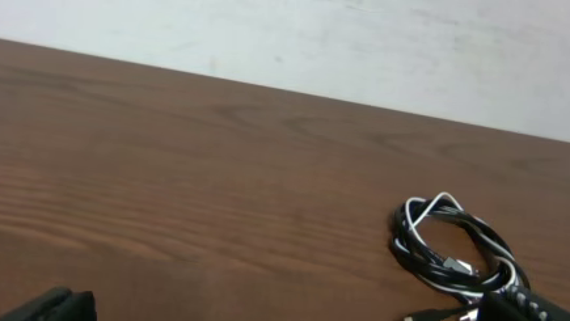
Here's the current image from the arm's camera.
> From the camera's viewpoint, is the surface at (x=245, y=70) closer in than the surface at (x=26, y=291)?
a: Yes b: No
b: No
> What's the length of the vector from the surface at (x=509, y=244) to the surface at (x=317, y=156)?
a: 8.3 inches b: 37.7 inches c: 17.7 inches
a: 8.3 inches
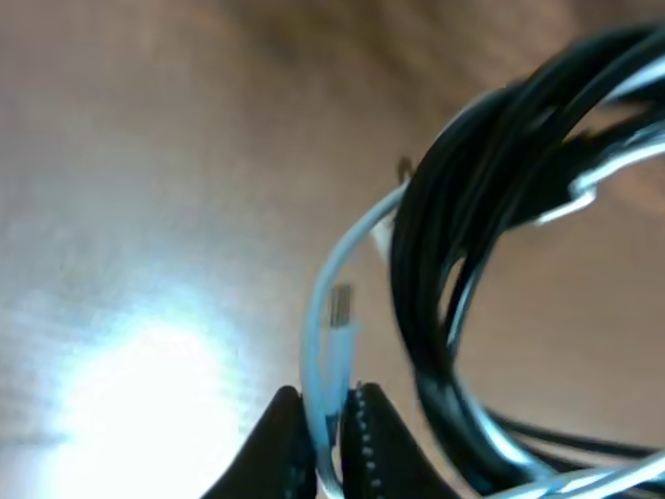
> From the camera's viewpoint, is the surface at (x=434, y=307) closer in than the surface at (x=268, y=216)?
a: Yes b: No
a: Yes
> What's the length of the vector from the surface at (x=434, y=307) to the surface at (x=2, y=424)?
a: 13.1 inches b: 21.3 inches c: 8.0 inches d: 34.8 inches
c: 8.0 inches
